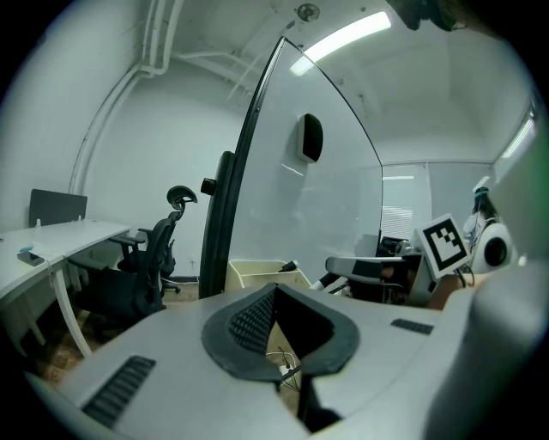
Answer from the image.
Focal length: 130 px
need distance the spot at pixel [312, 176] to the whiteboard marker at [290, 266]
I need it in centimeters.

About 22.1 cm

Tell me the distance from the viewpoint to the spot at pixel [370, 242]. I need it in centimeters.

About 71.5 cm

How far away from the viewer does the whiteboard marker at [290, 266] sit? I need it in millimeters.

About 229 mm

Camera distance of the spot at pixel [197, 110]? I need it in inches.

About 56.5 in

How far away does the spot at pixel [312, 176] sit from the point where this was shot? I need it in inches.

About 12.1 in

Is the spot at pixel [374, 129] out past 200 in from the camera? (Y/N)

N

